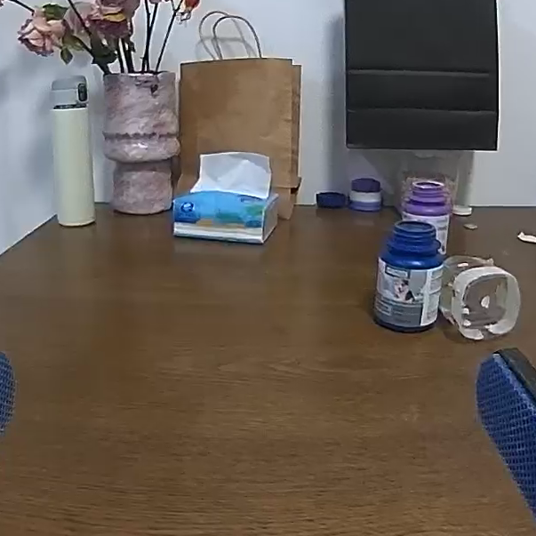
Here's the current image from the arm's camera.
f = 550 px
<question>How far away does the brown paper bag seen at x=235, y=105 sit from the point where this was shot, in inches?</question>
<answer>35.5 inches</answer>
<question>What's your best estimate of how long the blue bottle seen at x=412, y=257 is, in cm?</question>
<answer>10.4 centimetres</answer>
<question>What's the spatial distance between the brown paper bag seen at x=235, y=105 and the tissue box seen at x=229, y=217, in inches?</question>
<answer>9.0 inches</answer>
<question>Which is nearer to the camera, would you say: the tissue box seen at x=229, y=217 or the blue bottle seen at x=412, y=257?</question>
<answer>The blue bottle</answer>
